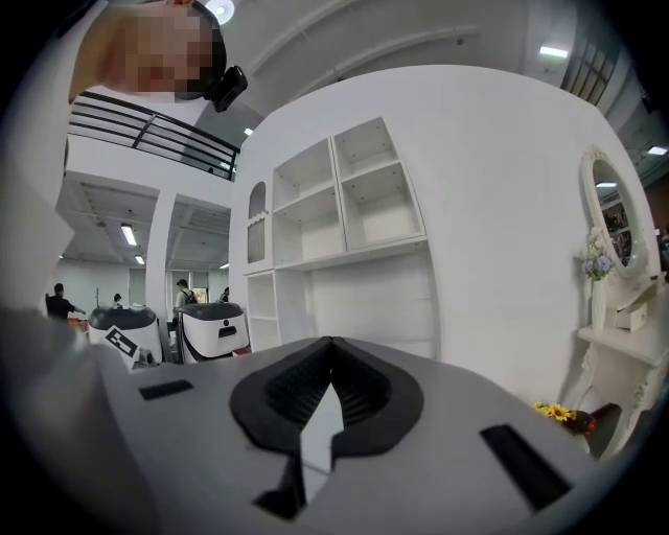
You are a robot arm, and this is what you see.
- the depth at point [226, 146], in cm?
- 203.9 cm
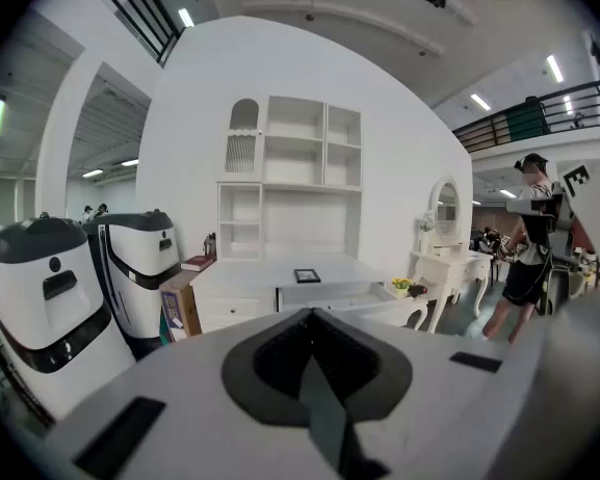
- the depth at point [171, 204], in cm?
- 116.0 cm
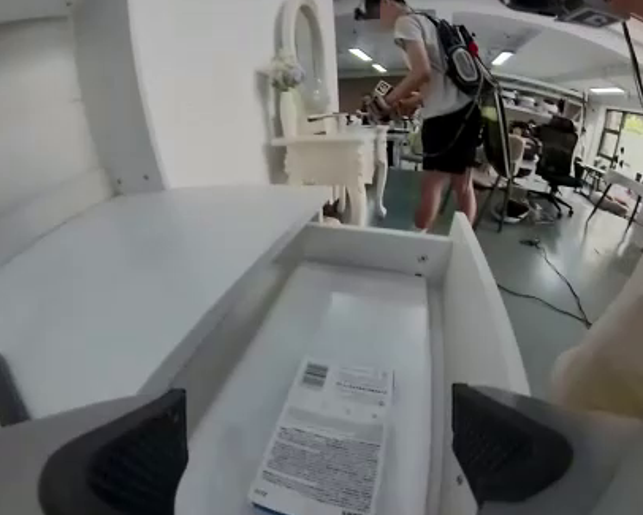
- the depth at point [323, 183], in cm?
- 114.4 cm
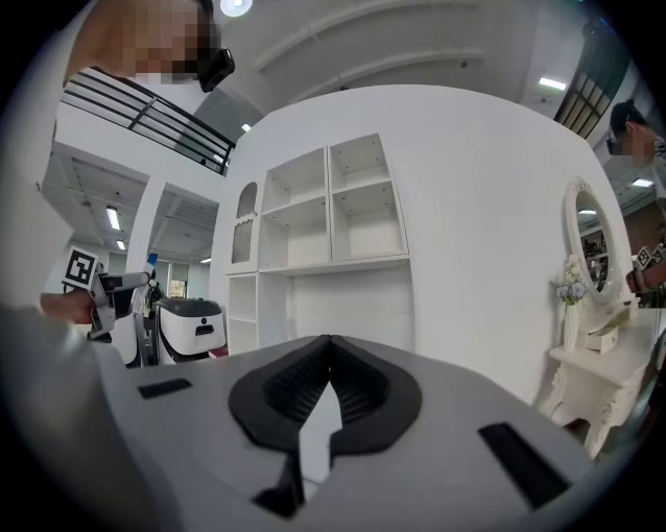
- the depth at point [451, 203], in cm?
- 64.3 cm
